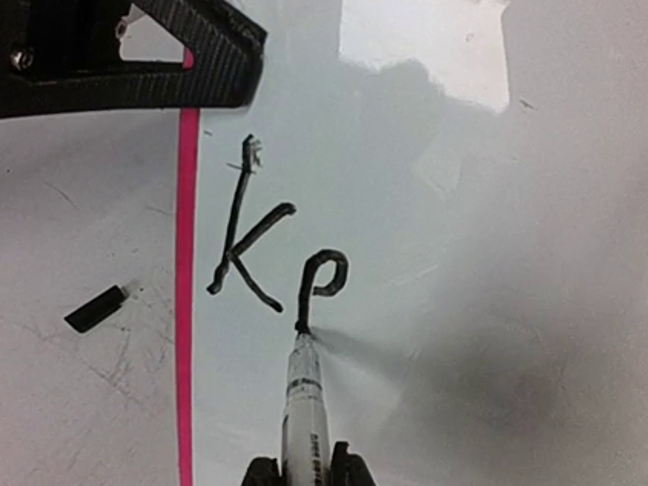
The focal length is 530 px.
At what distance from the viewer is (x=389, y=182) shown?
0.388 ft

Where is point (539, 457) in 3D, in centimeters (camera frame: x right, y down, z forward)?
(5.9, 5.9, 12.9)

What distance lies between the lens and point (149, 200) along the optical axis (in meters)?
0.390

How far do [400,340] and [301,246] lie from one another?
3.5 centimetres

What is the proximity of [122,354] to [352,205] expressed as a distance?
9.45 inches

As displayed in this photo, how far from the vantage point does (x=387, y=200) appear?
120mm

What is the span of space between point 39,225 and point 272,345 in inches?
12.53

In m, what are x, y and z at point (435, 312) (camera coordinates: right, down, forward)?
(0.027, 0.017, 0.126)

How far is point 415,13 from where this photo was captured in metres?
0.101

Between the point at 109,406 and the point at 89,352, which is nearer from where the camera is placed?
the point at 109,406

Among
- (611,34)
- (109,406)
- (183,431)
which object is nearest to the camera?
(611,34)

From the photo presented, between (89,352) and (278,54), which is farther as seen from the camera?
(89,352)

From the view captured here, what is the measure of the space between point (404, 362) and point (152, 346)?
8.61 inches

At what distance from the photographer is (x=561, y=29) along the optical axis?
0.300ft

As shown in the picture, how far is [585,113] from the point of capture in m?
0.096

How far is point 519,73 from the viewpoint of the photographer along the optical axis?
3.86 inches

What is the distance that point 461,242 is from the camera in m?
0.117

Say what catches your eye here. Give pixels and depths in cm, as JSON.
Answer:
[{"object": "thin marker", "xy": [303, 405], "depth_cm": 11.4}]
